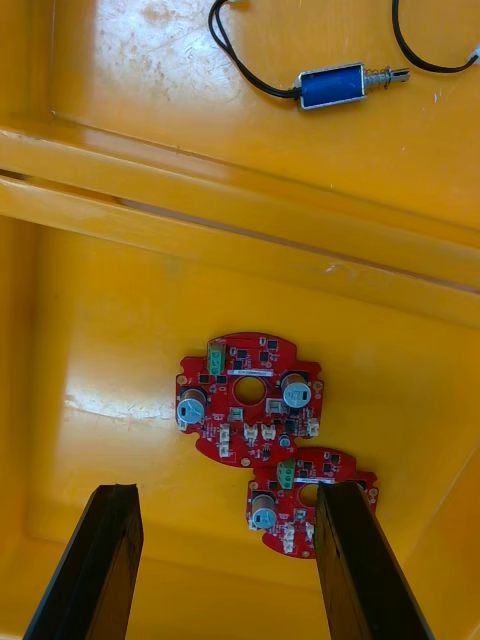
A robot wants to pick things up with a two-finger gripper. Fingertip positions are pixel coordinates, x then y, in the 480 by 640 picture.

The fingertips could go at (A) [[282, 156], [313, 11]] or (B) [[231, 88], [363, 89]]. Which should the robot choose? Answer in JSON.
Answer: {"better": "A", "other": "finger_hits_object"}

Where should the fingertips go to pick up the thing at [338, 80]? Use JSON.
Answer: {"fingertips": [[320, 134], [326, 40]]}

